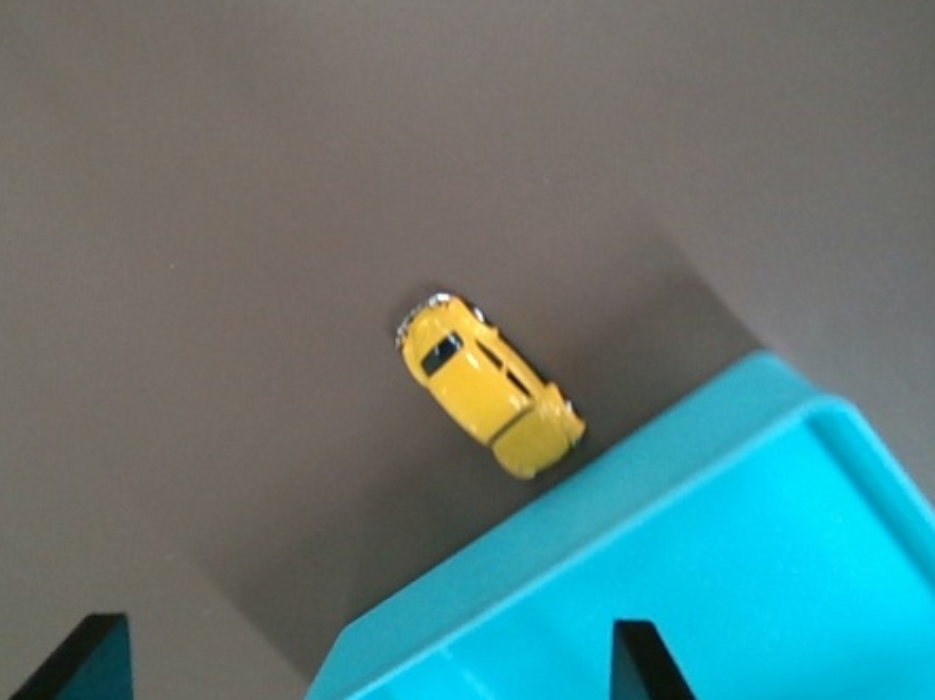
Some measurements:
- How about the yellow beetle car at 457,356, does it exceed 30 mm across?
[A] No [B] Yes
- [B] Yes
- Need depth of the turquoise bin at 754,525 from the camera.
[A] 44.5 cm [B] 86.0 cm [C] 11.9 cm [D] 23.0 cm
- [A] 44.5 cm
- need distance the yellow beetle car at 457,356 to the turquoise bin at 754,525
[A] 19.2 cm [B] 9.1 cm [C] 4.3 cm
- [A] 19.2 cm
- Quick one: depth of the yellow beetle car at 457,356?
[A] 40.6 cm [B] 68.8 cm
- [A] 40.6 cm
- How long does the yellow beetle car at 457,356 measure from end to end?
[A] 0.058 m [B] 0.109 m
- [B] 0.109 m
